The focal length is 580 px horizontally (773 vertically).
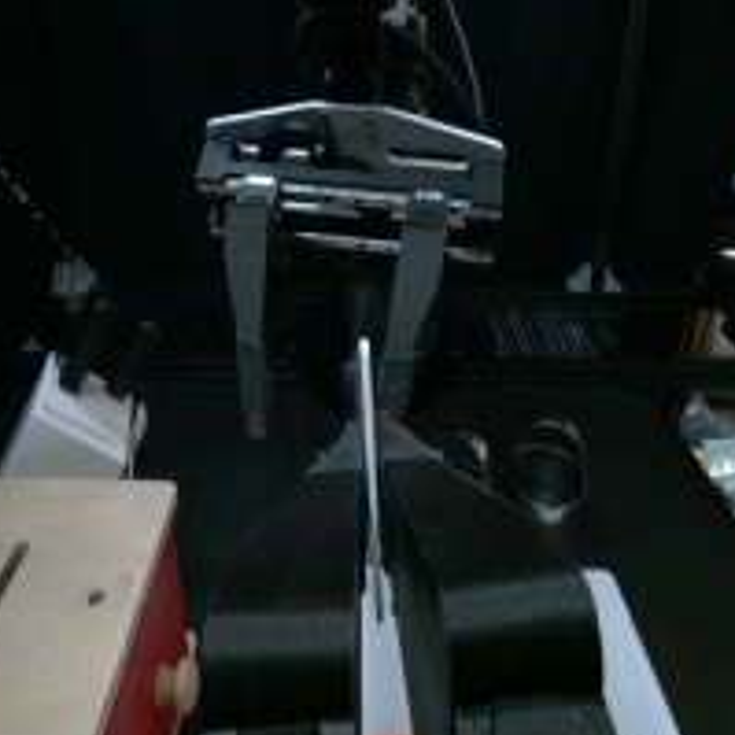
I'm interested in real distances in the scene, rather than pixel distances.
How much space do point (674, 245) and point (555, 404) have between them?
1.214ft

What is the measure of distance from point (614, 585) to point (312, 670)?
0.425 metres

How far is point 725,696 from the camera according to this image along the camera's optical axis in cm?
37.6

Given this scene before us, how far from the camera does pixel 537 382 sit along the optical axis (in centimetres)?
63.7

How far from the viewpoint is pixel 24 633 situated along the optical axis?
0.262m

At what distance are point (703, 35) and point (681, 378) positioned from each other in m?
0.347

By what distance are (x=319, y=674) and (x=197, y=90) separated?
715 mm

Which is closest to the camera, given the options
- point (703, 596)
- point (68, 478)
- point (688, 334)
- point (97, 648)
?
point (97, 648)

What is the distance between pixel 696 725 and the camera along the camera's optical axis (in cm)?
36.2

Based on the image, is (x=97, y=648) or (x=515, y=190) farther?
(x=515, y=190)

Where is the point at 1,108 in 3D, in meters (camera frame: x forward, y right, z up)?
(0.604, -0.392, 0.208)

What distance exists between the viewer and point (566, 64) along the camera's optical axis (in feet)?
2.386

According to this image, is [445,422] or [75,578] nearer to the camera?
[75,578]

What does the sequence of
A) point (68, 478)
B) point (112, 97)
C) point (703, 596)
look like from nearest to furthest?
point (68, 478), point (703, 596), point (112, 97)

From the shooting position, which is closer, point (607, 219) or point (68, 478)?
point (68, 478)

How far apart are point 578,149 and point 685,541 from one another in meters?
0.437

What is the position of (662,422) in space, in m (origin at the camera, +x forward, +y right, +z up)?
(0.586, 0.297, -0.042)

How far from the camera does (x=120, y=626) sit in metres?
0.268

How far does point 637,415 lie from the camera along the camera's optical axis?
59.7 cm

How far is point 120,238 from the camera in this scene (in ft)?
2.484

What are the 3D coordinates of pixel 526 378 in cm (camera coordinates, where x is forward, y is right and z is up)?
(63.8, 17.3, -0.9)

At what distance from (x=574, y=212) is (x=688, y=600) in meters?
0.470

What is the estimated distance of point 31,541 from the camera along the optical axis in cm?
30.2
